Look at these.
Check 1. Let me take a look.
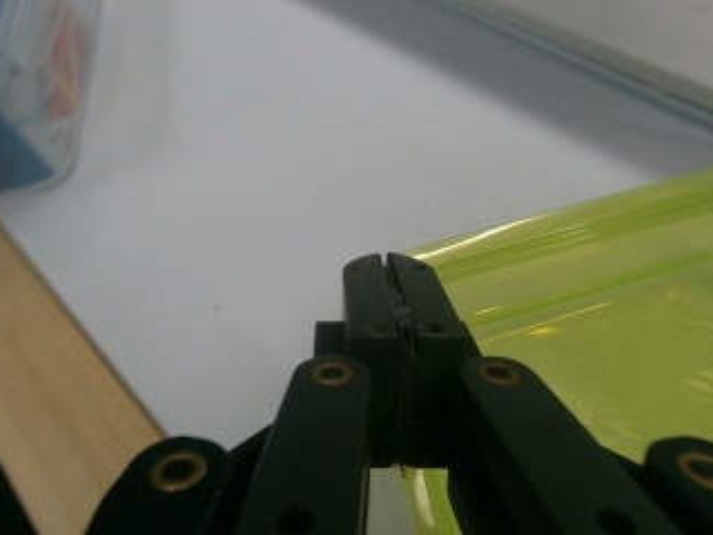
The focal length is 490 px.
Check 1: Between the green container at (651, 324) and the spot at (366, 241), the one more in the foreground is the green container at (651, 324).
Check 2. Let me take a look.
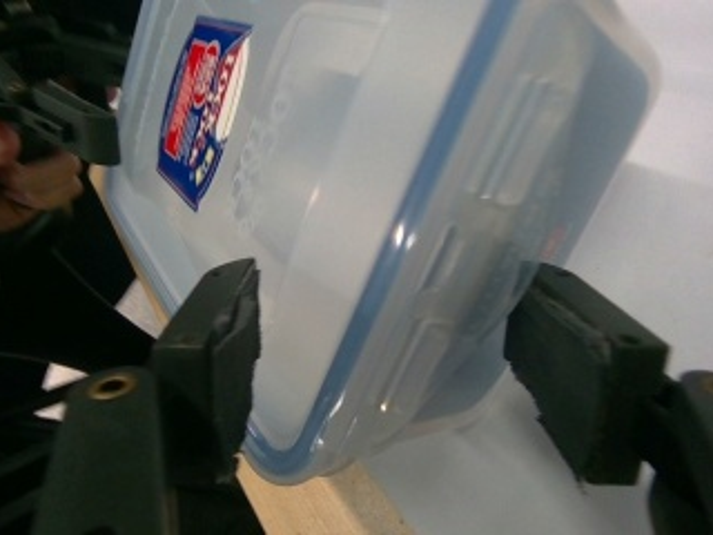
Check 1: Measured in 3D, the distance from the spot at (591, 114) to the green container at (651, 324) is 0.105 m.
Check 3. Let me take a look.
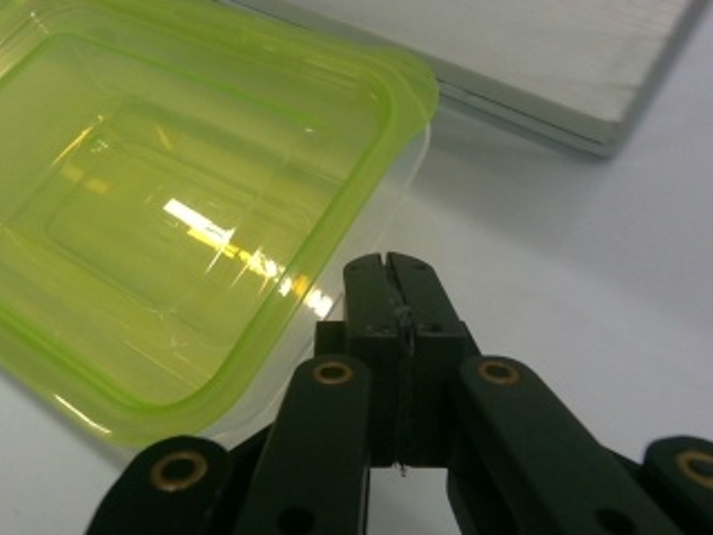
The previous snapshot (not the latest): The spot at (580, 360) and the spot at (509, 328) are 0.022 m apart.
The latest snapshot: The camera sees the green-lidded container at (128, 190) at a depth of 0.179 m.
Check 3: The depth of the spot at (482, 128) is 0.173 m.
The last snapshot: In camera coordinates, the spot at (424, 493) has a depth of 0.124 m.
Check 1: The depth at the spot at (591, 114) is 0.223 m.
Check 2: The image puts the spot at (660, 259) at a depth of 0.132 m.
